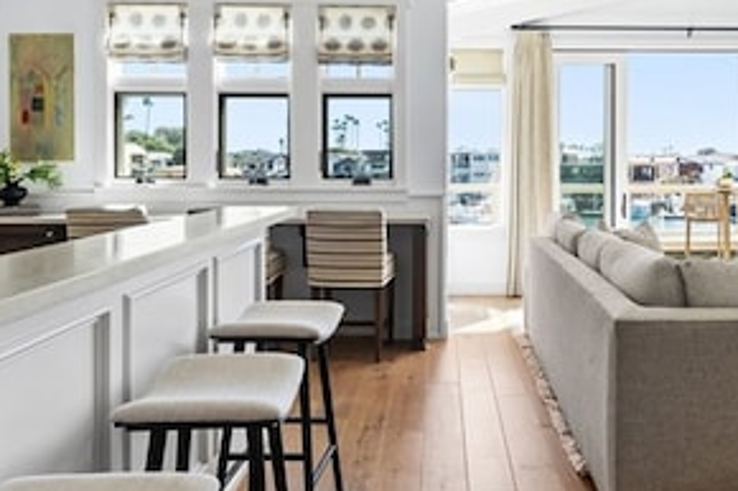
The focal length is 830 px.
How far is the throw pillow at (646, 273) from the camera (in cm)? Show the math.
Opposite edges: (598, 260), (683, 289)
Real size: about 30.2 cm
Apparent size = sqrt((683 - 598)^2 + (289 - 260)^2) = 90 px
Depth = focal length * real size / apparent size = 830 * 30.2 / 90 = 278.5 cm
